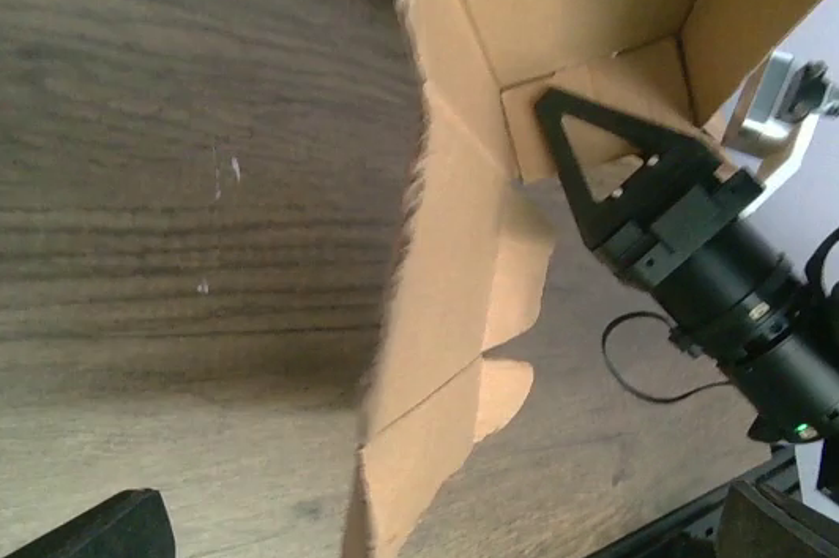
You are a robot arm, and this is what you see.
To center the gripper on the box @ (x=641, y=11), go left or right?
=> right
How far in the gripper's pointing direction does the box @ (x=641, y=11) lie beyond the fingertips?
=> Roughly 21.5 cm ahead of the tips.
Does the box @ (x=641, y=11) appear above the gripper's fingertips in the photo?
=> Yes.
